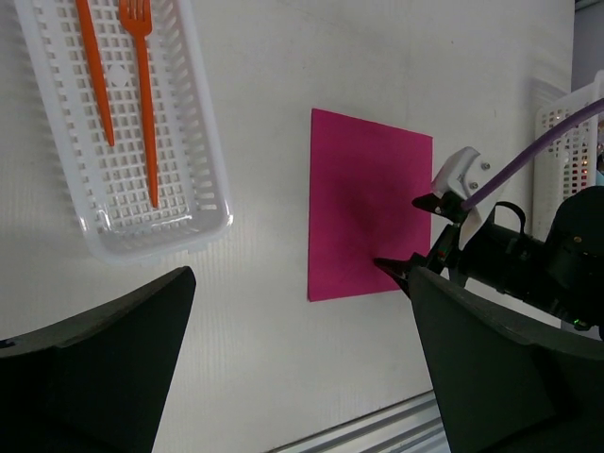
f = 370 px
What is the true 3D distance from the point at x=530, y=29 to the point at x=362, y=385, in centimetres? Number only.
65.5
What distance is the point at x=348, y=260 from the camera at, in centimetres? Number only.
41.8
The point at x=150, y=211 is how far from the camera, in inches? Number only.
11.5
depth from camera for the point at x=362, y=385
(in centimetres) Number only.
44.2
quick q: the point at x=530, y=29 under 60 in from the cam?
Yes.
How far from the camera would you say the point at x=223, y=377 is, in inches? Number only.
13.3
